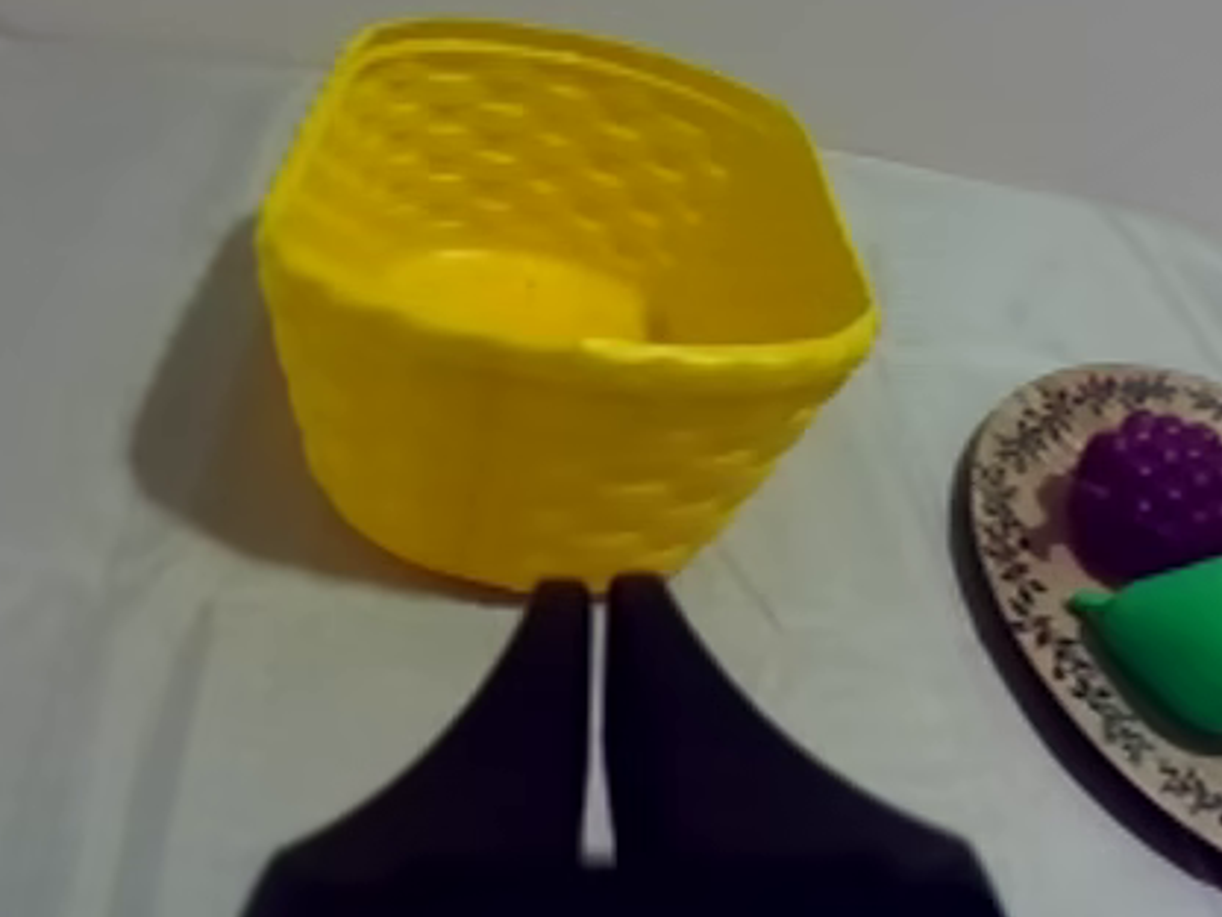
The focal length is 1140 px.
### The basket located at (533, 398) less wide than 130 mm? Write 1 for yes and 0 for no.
0

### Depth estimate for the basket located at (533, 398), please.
302 mm

